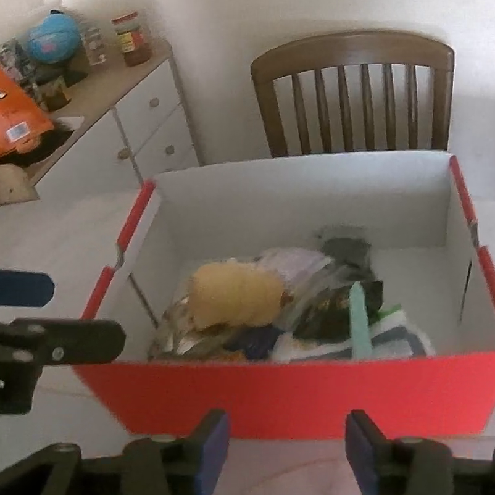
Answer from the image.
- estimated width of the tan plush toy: 4.6 centimeters
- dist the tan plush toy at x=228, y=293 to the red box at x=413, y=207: 19.8 centimeters
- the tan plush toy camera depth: 32.2 centimeters
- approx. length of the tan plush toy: 7.2 centimeters
